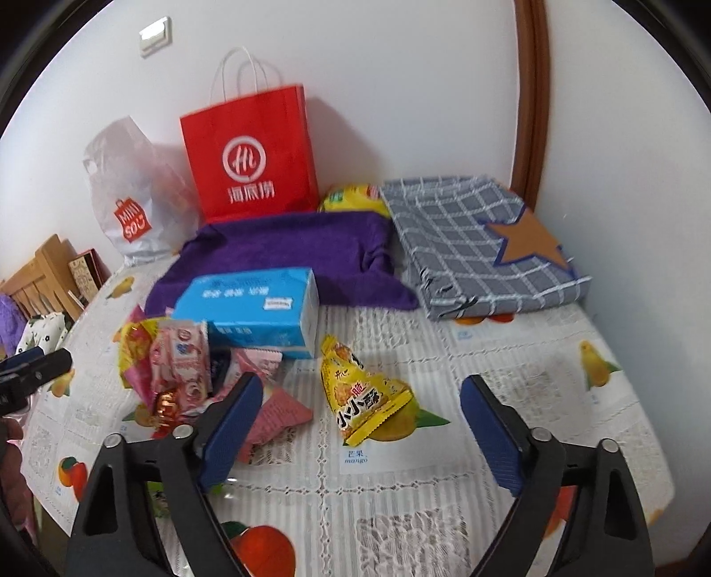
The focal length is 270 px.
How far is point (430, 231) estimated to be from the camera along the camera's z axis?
0.371 meters

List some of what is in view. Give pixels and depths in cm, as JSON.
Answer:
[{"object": "yellow snack bag", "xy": [362, 395], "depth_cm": 19.5}, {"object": "fruit-print table cover", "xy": [511, 355], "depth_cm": 24.5}, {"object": "purple towel", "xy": [285, 248], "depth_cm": 44.0}, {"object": "blue tissue box", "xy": [253, 313], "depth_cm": 24.5}, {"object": "red paper bag", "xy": [248, 155], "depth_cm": 39.4}]

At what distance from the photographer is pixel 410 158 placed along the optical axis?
1.703 ft

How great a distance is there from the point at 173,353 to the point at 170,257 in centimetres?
37.9

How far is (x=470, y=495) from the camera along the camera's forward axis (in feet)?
0.503

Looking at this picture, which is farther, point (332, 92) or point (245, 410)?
point (332, 92)

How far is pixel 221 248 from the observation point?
46.5 centimetres

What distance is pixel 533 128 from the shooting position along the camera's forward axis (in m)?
0.417

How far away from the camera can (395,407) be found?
201 mm

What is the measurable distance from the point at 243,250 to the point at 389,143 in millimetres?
360

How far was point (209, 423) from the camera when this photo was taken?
69 millimetres

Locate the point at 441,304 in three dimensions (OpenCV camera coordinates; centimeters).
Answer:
(8.3, 0.3, 27.1)

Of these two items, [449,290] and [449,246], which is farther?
[449,246]

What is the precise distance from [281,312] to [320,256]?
0.596 ft

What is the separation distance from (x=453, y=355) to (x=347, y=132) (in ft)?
1.534

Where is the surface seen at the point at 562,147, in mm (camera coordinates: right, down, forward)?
(405, -311, 371)

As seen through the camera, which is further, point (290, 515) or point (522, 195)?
point (522, 195)

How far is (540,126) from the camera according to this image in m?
0.401
